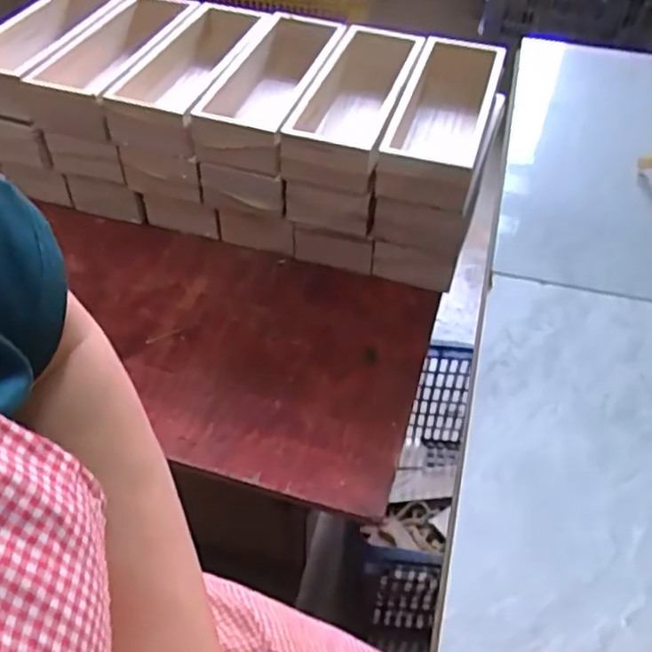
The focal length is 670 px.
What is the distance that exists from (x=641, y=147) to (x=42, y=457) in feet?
1.989

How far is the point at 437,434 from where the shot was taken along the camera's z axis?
1175 millimetres

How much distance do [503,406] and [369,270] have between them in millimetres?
437

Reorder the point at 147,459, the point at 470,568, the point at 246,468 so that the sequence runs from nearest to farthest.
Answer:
the point at 147,459, the point at 470,568, the point at 246,468

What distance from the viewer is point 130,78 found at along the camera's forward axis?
0.911m

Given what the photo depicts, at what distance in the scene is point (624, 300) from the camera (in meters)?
0.486

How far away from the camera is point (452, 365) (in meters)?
1.042

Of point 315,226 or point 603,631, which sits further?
point 315,226

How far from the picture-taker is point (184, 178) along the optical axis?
0.815 meters

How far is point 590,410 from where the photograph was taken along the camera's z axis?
1.378ft

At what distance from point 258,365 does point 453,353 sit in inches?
14.68

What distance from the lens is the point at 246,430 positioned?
27.42 inches

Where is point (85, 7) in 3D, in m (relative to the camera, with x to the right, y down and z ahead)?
(-0.378, -0.501, 1.048)

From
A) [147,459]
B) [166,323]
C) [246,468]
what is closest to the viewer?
[147,459]

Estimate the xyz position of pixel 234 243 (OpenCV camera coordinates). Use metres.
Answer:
(-0.120, -0.109, 0.882)

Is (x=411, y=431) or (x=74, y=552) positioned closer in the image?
(x=74, y=552)

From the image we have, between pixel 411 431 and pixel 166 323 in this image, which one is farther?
pixel 411 431

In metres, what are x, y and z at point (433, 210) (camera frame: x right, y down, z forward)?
(0.119, -0.128, 0.743)

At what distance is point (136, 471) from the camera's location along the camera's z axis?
29.4 centimetres

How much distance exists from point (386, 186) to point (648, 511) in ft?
1.518

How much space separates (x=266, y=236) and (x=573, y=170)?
0.392m

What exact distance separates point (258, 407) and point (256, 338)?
107 mm

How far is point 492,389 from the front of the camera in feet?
1.412
